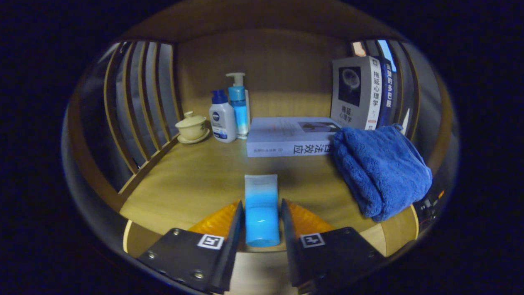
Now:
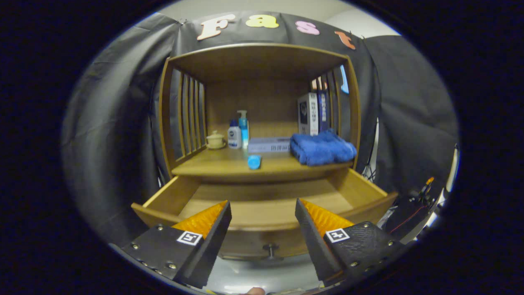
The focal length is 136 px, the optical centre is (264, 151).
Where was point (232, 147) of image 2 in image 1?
[220, 139]
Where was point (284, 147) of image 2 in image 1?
[318, 148]
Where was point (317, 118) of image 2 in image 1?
[380, 100]
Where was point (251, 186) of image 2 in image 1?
hidden
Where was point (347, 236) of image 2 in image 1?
on the gripper
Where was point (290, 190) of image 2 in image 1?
hidden
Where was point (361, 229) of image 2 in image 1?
on the gripper
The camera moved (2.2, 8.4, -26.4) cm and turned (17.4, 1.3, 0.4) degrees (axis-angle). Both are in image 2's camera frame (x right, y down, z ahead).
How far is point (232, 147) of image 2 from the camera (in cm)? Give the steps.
In image 1: (220, 139)
Lens distortion: small
With the camera's turn undone = (220, 139) rotated by (-17.4, -1.3, -0.4) degrees = (216, 181)
Disparity in y = 181 − 147 = 34 px
Pixels from centre = 181 − 151 = 30 px
Depth = (focal length × move down − pixels from centre × move ahead) / disparity = (136 × 8.4 − 30 × (-26.4)) / 34 = (1142.4 − (-792)) / 34 = 1934.4 / 34 = 56.9 cm
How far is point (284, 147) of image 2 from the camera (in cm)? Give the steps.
In image 1: (318, 148)
Lens distortion: small
With the camera's turn undone = (318, 148) rotated by (-17.4, -1.3, -0.4) degrees = (317, 190)
Disparity in y = 190 − 147 = 43 px
Pixels from centre = 190 − 151 = 39 px
Depth = (focal length × move down − pixels from centre × move ahead) / disparity = (136 × 8.4 − 39 × (-26.4)) / 43 = (1142.4 − (-1029.6)) / 43 = 2172 / 43 = 50.5 cm
